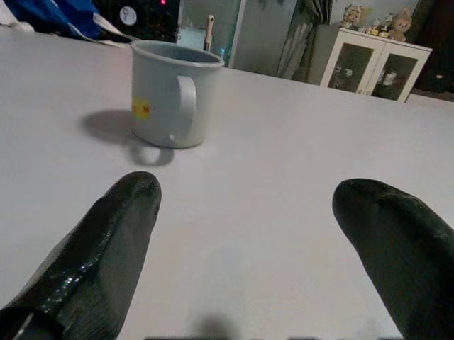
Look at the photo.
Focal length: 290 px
What's the minimum gripper opening that fits around the mug near <174, 77>? A rough figure will do.
Answer: ~7 cm
